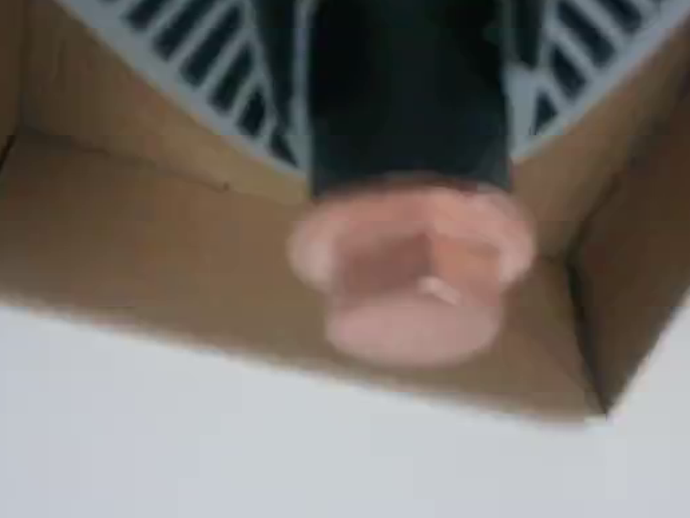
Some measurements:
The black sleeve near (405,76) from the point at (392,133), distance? 0.3 inches.
